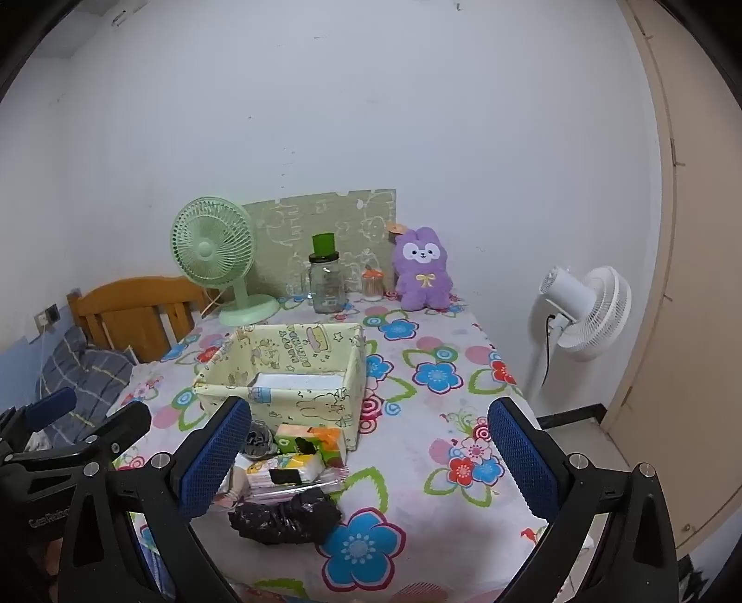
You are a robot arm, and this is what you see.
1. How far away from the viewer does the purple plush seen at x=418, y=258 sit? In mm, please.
666
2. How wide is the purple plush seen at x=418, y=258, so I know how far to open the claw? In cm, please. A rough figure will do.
12
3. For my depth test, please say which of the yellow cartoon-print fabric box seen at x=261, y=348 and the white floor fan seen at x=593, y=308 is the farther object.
white floor fan
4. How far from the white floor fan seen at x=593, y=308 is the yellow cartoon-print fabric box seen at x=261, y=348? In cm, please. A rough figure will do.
79
